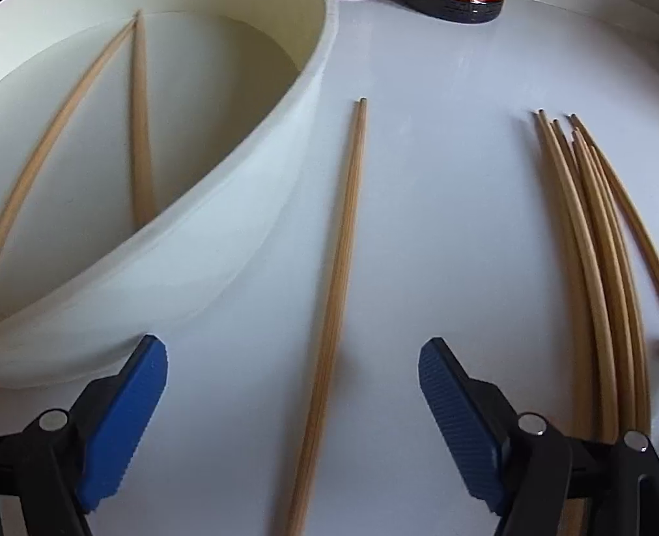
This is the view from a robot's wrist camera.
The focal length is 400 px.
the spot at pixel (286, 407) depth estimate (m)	0.14
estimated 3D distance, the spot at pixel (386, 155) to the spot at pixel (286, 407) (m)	0.13
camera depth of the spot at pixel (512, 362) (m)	0.15
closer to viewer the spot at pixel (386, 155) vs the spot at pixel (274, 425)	spot at pixel (274, 425)
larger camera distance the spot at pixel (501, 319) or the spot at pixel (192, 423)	spot at pixel (501, 319)
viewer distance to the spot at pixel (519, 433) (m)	0.07
